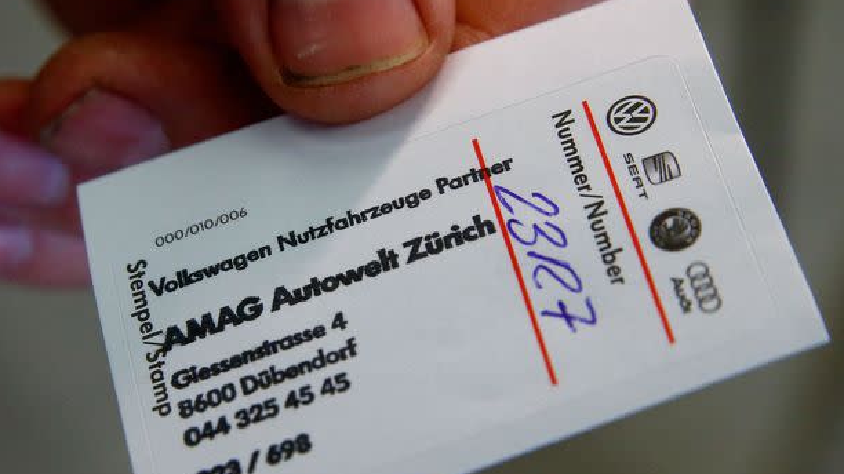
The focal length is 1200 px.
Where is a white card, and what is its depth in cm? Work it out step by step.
Location: (433, 280)
Endpoints: (119, 401), (748, 159)
Apparent span = √((748 - 119)² + (401 - 159)²) = 674 px
Physical span ≈ 6.8 cm
Distance from the camera = focal length · physical span / apparent span = 1200 · 6.8 / 674 = 12.1 cm
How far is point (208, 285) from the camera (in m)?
0.12
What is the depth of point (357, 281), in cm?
12.2
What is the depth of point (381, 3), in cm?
12.9
